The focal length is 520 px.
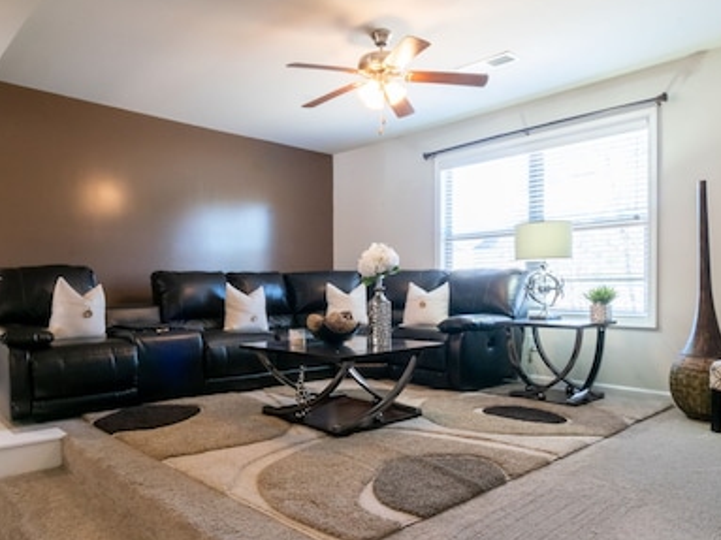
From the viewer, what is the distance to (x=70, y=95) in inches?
160

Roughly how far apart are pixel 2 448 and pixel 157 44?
2.59 meters

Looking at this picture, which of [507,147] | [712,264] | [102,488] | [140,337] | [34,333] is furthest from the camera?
[507,147]

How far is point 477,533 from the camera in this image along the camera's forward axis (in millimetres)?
1734

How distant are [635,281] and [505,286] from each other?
0.94 meters

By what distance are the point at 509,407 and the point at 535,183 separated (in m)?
2.20

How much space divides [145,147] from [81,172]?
657mm

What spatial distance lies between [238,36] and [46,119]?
6.17 ft

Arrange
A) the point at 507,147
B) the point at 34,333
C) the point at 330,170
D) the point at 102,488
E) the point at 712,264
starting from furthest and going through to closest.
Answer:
1. the point at 330,170
2. the point at 507,147
3. the point at 712,264
4. the point at 34,333
5. the point at 102,488

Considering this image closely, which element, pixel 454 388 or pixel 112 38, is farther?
pixel 454 388

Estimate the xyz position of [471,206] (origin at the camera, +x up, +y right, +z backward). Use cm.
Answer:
(60, 103, -523)

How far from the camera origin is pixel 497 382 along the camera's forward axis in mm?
4342

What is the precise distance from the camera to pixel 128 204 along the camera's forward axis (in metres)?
4.45

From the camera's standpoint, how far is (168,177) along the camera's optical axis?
4744 mm

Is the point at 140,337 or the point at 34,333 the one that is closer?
the point at 34,333

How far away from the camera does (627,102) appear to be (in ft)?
14.2

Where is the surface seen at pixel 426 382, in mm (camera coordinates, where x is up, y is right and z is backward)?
(-908, 498, -4189)

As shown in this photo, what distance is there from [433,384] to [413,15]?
2593 millimetres

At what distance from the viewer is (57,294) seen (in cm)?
321

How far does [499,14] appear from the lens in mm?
3283

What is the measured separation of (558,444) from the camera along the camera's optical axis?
2.72m

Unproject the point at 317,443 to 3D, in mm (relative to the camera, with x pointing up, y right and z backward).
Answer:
(-879, -230, -2570)

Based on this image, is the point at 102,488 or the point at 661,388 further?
the point at 661,388
